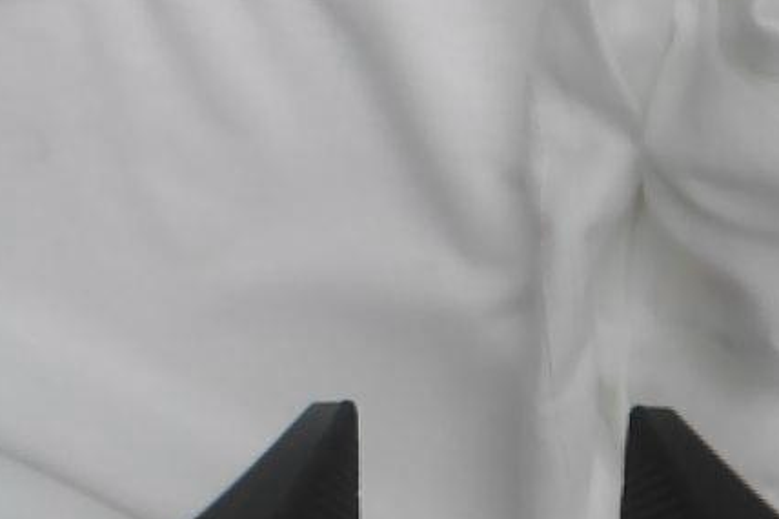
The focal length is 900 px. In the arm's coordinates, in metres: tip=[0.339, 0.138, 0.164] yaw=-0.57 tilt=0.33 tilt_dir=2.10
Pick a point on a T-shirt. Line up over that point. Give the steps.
T-shirt: pixel (505, 142)
Where the gripper would land: (586, 317)
Offset right in the picture: about -0.018 m
Offset up in the picture: about 0.036 m
Picture right, in the arm's axes = (cos(yaw), sin(yaw)) = (cos(-0.57), sin(-0.57)) = (0.842, -0.540)
Picture up, in the arm's axes = (-sin(yaw), cos(yaw)) = (0.540, 0.842)
Move = offset right * picture right + offset up * picture up = -0.018 * (0.842, -0.540) + 0.036 * (0.540, 0.842) = (0.004, 0.040) m
New position = tip + move = (0.339, 0.138) + (0.004, 0.040) = (0.343, 0.178) m
Distance to move = sqrt(0.004^2 + 0.040^2) = 0.040 m
Lined up to begin with (within 0.02 m)? 0.040 >= 0.02, so no
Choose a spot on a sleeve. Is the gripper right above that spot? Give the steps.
Sleeve: pixel (759, 137)
Where the gripper would land: (586, 317)
Offset right in the picture: about 0.032 m
Offset up in the picture: about 0.041 m
Picture right, in the arm's axes = (cos(yaw), sin(yaw)) = (cos(-0.57), sin(-0.57)) = (0.842, -0.540)
Picture up, in the arm's axes = (-sin(yaw), cos(yaw)) = (0.540, 0.842)
Move = offset right * picture right + offset up * picture up = 0.032 * (0.842, -0.540) + 0.041 * (0.540, 0.842) = (0.049, 0.017) m
New position = tip + move = (0.339, 0.138) + (0.049, 0.017) = (0.388, 0.155) m
Distance to move = sqrt(0.049^2 + 0.017^2) = 0.052 m
Lined up (within 0.02 m)? 0.052 >= 0.02, so no
